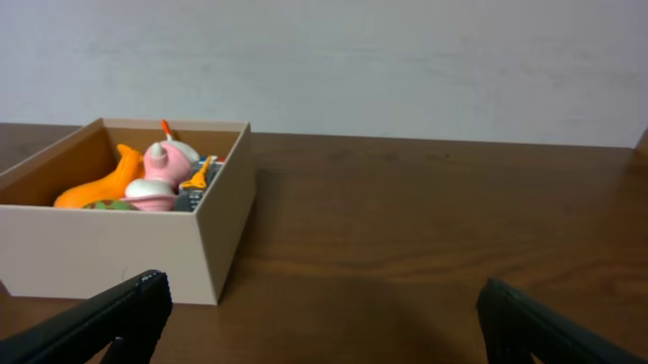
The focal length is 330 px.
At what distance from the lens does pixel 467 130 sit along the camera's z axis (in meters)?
0.597

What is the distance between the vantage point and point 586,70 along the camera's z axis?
53.2cm

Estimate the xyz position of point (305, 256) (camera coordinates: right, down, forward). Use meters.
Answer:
(-0.016, 0.079, 0.342)

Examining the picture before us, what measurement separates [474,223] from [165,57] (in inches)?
21.53

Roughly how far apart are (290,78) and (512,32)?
0.362m

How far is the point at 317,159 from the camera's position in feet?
1.742

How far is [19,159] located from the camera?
0.518m

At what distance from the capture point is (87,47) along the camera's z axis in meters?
0.556

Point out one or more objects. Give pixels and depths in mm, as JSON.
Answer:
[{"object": "white wall", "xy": [406, 61], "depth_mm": 540}, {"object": "container", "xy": [122, 248], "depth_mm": 252}]

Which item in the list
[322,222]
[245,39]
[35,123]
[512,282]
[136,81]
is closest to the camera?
[512,282]

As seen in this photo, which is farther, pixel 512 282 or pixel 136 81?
pixel 136 81

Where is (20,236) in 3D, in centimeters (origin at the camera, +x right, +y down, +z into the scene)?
(-22.9, 4.2, 24.8)

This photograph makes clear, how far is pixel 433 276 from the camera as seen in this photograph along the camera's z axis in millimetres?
321

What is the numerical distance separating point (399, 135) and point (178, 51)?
413mm

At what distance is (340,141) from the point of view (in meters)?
0.592

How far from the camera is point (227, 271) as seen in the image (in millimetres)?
316

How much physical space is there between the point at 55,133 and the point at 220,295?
21.44 inches

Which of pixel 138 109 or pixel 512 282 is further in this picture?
pixel 138 109
